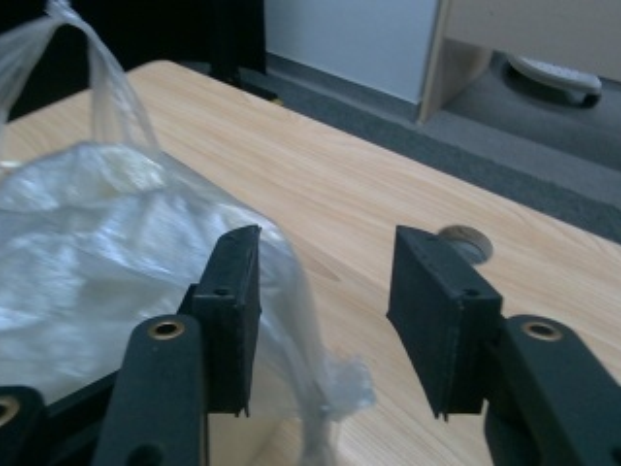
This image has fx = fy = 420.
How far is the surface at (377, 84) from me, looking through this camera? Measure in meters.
I'd estimate 1.647 metres.
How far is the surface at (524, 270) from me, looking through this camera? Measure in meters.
I'd estimate 0.361 metres.
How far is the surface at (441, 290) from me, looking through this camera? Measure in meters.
I'd estimate 0.077 metres.
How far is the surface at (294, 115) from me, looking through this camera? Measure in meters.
I'd estimate 0.540 metres.
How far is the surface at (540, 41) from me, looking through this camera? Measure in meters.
I'd estimate 1.258 metres.
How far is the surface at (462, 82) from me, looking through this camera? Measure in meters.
I'd estimate 1.746 metres.
